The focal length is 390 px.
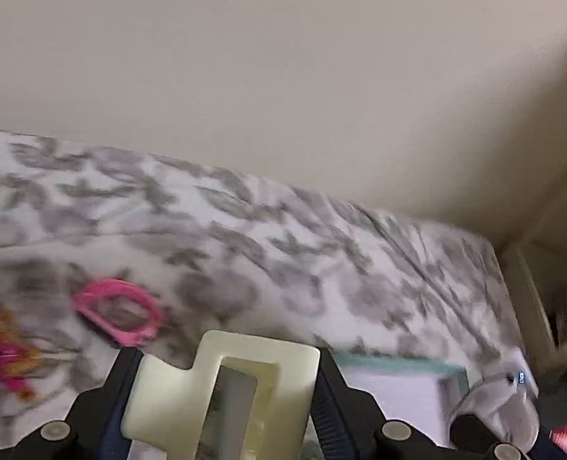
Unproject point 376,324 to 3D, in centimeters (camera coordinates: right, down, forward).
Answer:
(9.1, 8.9, 36.4)

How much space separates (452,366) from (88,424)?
340 millimetres

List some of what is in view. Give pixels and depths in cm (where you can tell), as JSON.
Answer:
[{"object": "box", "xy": [402, 363], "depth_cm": 31.6}, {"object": "pink ring", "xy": [116, 310]}]

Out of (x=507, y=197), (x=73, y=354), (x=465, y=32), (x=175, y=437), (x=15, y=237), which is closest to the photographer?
(x=175, y=437)

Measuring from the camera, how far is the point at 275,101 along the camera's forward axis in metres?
0.392

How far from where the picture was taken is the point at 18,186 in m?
0.317

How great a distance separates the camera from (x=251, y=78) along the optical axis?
1.218 feet

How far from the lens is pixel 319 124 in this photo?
1.366ft

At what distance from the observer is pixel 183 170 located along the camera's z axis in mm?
402

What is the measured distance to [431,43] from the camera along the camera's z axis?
1.163 ft

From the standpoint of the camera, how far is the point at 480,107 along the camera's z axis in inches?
16.20

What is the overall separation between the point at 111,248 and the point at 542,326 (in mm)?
564

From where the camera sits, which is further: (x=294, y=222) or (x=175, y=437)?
(x=294, y=222)

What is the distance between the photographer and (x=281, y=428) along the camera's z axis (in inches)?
3.69

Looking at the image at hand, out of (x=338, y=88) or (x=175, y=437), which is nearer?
(x=175, y=437)

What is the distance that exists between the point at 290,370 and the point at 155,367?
37 millimetres

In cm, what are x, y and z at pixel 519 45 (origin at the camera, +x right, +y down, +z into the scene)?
(27.5, -20.9, 35.1)

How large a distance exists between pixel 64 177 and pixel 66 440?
343 millimetres
